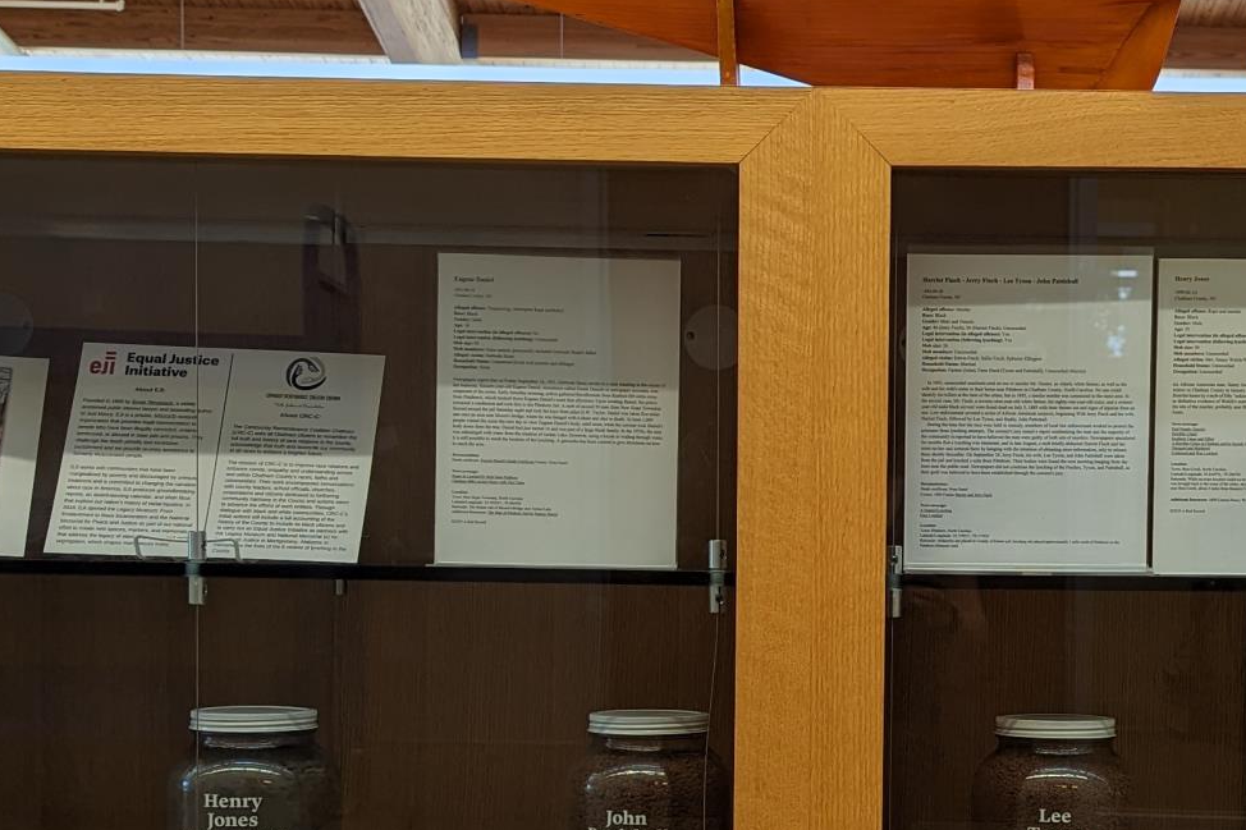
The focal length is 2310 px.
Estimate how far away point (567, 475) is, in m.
2.044
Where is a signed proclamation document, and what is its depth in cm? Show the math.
Position in the image: (1027, 412)
Endpoints: (1027, 255), (1027, 572)
Apparent size = 572 − 255 = 317 px
Real size ≈ 27.4 cm
Distance = focal length × real size / apparent size = 2310 × 27.4 / 317 = 199.7 cm
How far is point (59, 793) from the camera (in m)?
2.016
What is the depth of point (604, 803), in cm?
198.8
